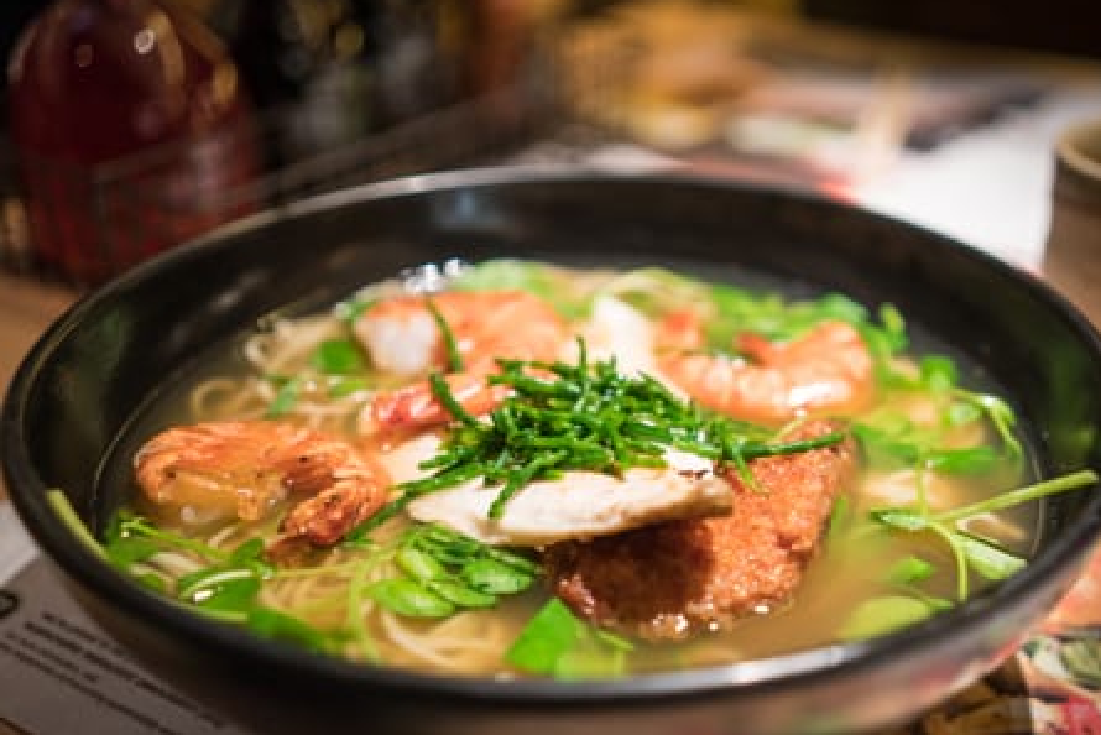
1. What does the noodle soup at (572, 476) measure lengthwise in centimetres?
19.9 centimetres
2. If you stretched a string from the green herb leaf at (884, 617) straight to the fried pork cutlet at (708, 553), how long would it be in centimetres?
3.5 centimetres
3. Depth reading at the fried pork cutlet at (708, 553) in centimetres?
34.8 centimetres
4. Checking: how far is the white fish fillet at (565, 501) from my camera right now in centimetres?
35.0 centimetres
